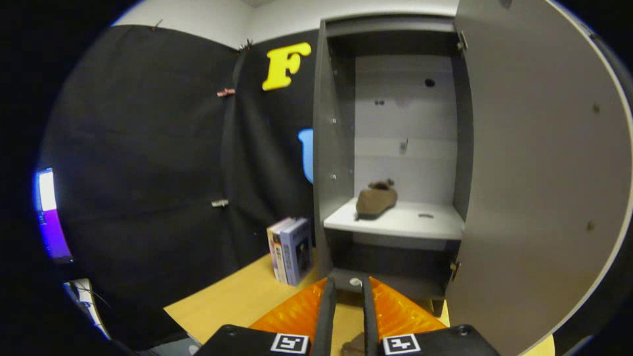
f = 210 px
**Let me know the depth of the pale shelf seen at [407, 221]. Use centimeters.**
Approx. 47.1 cm

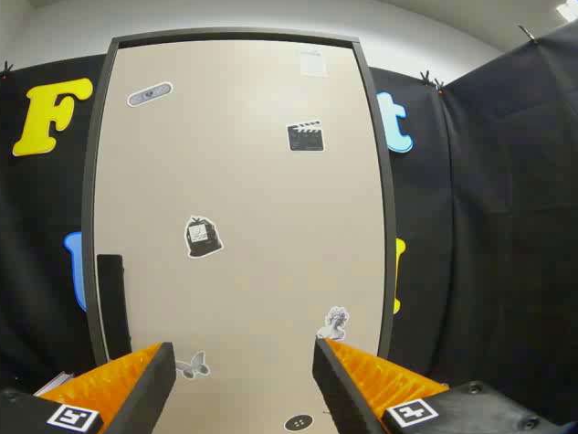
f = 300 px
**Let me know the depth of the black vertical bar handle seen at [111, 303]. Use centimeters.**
Approx. 27.7 cm

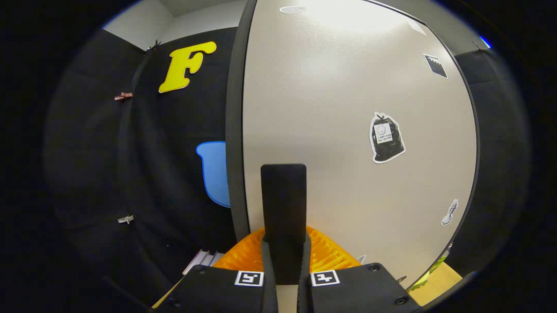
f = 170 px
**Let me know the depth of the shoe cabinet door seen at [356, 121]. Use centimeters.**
Approx. 13.5 cm

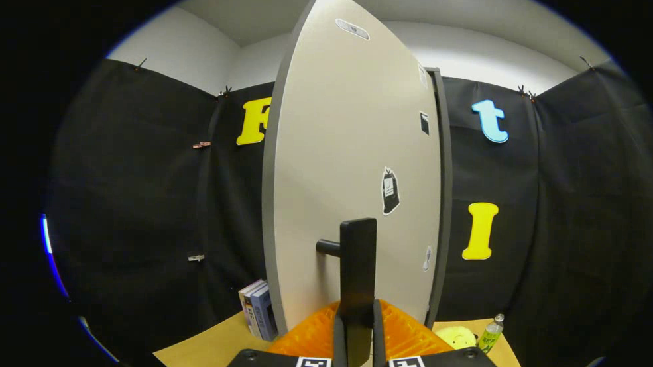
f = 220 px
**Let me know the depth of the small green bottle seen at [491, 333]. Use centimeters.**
Approx. 31.8 cm

